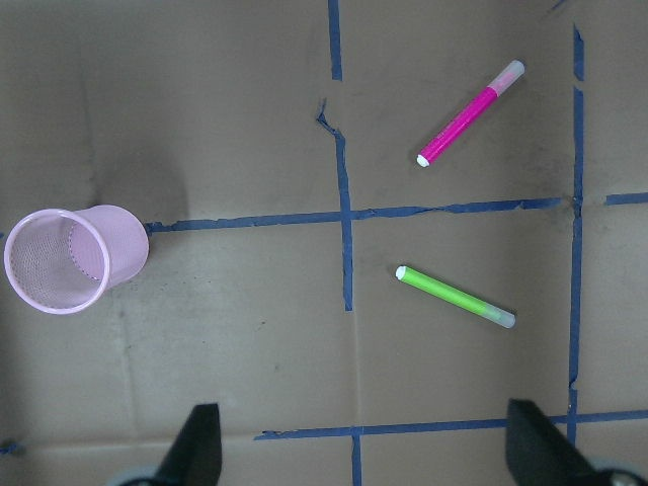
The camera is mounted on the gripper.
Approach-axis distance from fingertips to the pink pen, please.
about 0.309 meters
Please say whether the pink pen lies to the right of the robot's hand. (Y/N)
Y
